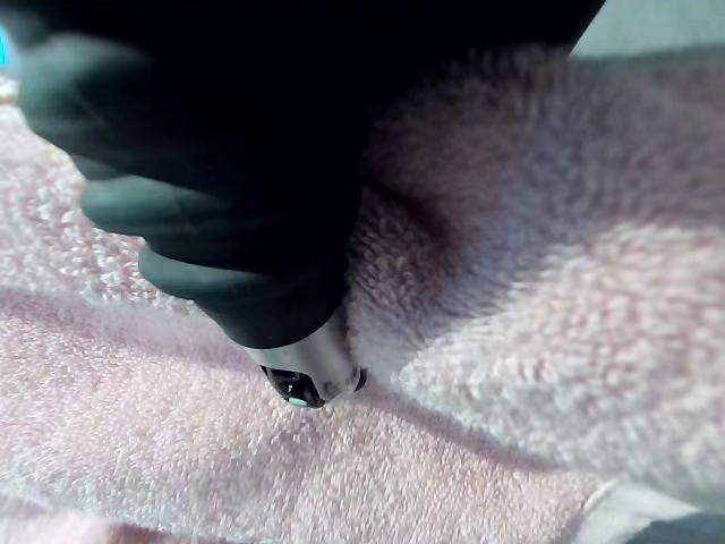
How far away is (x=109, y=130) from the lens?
0.126 ft

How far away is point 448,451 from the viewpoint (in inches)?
4.98

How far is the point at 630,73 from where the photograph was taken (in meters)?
0.063

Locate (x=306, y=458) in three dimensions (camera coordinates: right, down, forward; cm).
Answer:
(-1.6, 6.1, 11.9)

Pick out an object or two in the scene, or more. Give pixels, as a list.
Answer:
- towel (510,285)

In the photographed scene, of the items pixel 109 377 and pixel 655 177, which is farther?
pixel 109 377

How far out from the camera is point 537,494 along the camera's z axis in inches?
5.18

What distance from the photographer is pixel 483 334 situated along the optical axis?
8.6cm

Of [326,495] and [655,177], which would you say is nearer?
[655,177]

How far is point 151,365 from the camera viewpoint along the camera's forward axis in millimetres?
116

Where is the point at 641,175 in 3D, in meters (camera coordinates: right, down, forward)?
(0.070, -0.026, 0.082)

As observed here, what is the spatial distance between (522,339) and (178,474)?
4.59 inches

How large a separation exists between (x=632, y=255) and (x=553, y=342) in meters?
0.027

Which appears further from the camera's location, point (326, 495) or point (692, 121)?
point (326, 495)

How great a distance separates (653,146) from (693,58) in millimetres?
25

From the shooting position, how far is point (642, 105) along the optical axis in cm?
6.6

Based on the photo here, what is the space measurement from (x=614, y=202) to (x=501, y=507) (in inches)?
4.62

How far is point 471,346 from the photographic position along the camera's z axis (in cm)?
8.6
